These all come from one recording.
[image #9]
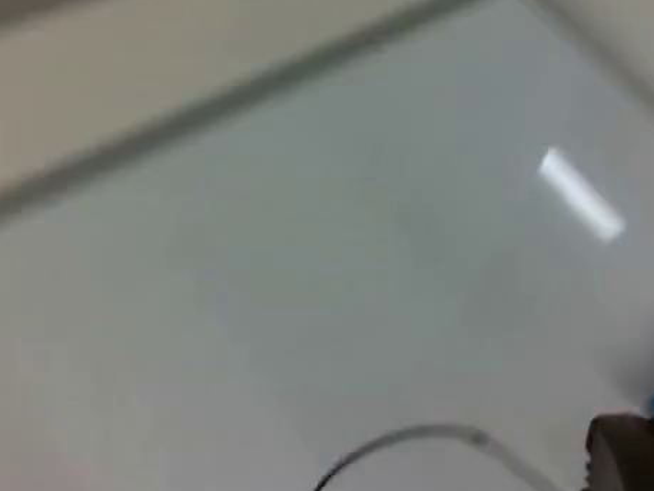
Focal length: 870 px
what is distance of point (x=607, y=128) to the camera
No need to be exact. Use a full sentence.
The range from the camera to point (x=607, y=128) is 477 mm.
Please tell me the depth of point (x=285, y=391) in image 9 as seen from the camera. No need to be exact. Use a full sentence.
The distance between the camera and point (x=285, y=391) in image 9 comes out to 368 mm.
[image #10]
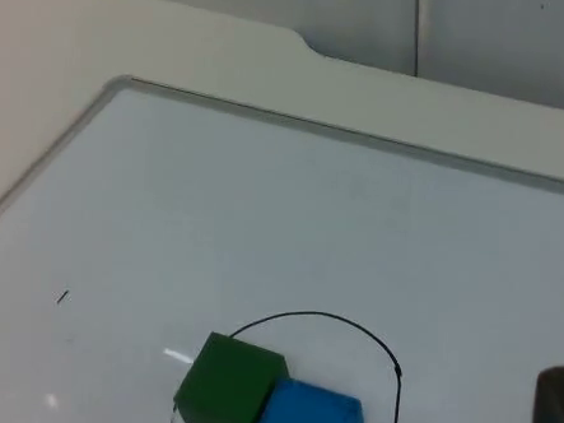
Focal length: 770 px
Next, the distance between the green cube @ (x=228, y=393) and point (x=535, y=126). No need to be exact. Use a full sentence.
The real-world distance between the green cube @ (x=228, y=393) and point (x=535, y=126) is approximately 353 mm.
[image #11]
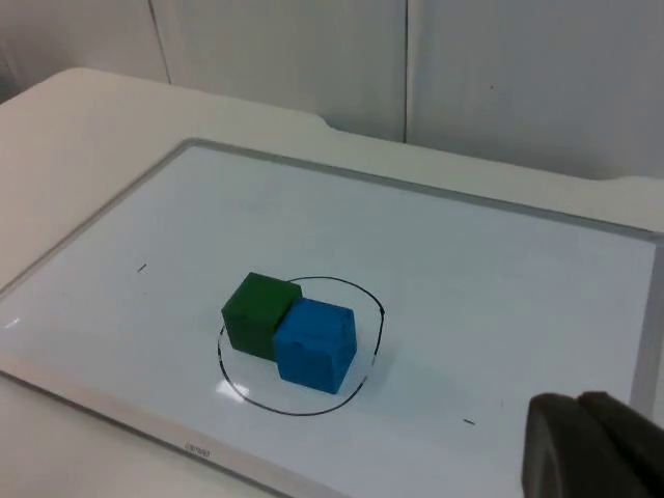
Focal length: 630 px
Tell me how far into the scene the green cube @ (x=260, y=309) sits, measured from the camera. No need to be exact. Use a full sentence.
The green cube @ (x=260, y=309) lies at roughly 508 mm from the camera.
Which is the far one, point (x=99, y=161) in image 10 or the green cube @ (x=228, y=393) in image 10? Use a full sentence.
Comparing how far point (x=99, y=161) in image 10 and the green cube @ (x=228, y=393) in image 10 are from the camera, the farther is point (x=99, y=161) in image 10.
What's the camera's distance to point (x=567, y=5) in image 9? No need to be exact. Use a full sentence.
The depth at point (x=567, y=5) in image 9 is 525 mm.
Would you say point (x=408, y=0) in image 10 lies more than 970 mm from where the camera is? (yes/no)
No
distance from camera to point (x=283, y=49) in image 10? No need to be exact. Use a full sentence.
The depth of point (x=283, y=49) in image 10 is 750 mm.
